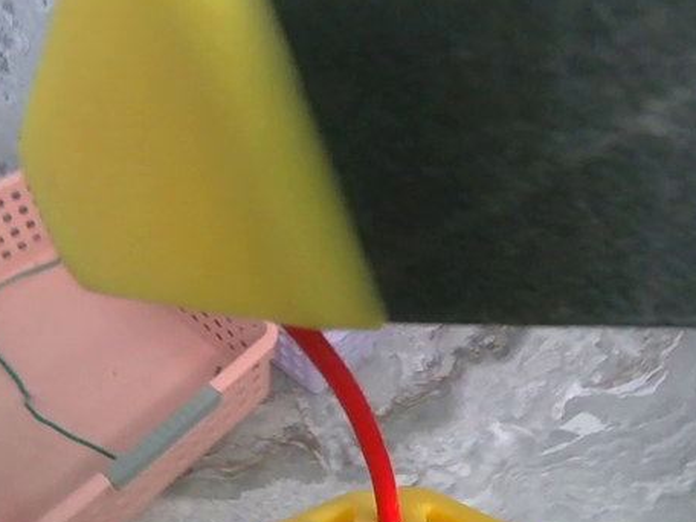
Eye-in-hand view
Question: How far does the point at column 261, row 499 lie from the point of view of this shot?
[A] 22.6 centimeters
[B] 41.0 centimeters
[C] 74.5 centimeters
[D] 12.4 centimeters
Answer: B

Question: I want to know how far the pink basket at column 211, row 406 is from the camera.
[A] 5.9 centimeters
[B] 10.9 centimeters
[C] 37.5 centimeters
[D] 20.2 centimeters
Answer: C

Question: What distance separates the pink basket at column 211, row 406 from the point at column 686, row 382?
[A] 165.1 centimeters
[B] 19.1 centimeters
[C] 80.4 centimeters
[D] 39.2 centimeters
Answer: D

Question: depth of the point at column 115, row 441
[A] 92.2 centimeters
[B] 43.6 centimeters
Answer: B

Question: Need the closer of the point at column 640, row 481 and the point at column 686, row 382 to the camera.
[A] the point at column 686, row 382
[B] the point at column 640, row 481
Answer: B

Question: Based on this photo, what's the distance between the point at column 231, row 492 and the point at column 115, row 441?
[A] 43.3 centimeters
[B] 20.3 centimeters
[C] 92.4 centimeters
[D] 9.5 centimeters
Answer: D

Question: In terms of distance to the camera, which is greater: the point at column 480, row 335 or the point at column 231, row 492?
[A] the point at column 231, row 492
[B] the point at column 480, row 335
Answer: B

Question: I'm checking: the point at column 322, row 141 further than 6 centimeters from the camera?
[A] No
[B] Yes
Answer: A

